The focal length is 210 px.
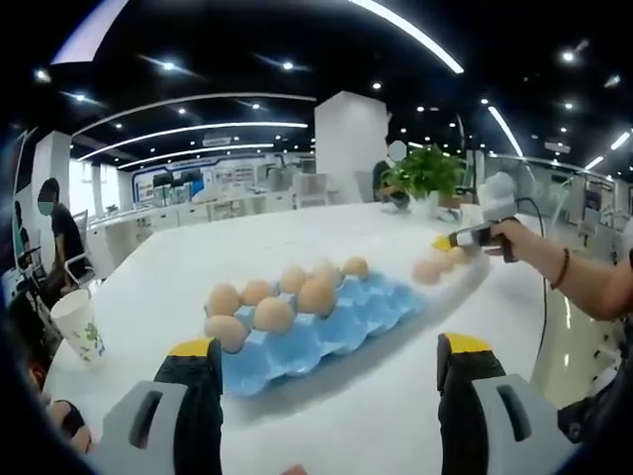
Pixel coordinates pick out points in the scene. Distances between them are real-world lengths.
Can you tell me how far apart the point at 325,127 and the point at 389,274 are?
13.525 ft

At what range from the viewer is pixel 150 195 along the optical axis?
3.998 meters

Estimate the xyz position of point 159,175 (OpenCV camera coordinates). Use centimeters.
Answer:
(-437.4, -172.8, 404.3)

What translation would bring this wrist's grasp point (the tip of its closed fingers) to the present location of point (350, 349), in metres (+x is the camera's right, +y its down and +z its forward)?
(0.024, 0.043, 0.038)

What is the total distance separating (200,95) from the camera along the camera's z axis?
8.668 ft

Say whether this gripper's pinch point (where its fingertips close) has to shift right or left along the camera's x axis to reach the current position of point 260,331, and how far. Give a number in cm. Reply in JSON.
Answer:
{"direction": "left", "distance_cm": 5.6}

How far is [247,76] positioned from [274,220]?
3.395m

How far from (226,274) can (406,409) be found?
370 millimetres

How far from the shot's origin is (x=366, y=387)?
0.147 m

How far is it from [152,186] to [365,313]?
20.133 feet

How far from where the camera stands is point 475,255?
32.7 centimetres

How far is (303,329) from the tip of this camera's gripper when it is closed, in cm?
6.4

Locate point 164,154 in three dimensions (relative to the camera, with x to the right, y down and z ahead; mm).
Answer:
(-4374, -2345, 4086)

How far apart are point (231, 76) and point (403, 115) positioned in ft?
11.897

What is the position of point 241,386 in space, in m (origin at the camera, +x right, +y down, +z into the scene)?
(-0.068, 0.117, 0.129)

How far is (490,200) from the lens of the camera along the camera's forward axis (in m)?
0.264

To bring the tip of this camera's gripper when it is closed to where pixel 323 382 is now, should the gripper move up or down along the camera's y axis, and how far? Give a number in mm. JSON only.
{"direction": "down", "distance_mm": 74}

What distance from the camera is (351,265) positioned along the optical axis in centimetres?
29.2

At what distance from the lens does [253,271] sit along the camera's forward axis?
0.390 m

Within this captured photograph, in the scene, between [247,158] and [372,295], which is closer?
[372,295]

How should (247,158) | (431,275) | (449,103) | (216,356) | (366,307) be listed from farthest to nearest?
(247,158), (449,103), (431,275), (366,307), (216,356)

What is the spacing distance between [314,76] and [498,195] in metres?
3.943

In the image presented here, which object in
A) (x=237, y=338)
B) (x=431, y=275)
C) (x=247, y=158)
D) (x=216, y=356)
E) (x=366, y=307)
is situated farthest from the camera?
(x=247, y=158)

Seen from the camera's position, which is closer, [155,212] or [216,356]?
[216,356]

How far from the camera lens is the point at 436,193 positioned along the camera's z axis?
824 mm

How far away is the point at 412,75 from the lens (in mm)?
2639

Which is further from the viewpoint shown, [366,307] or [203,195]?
[203,195]
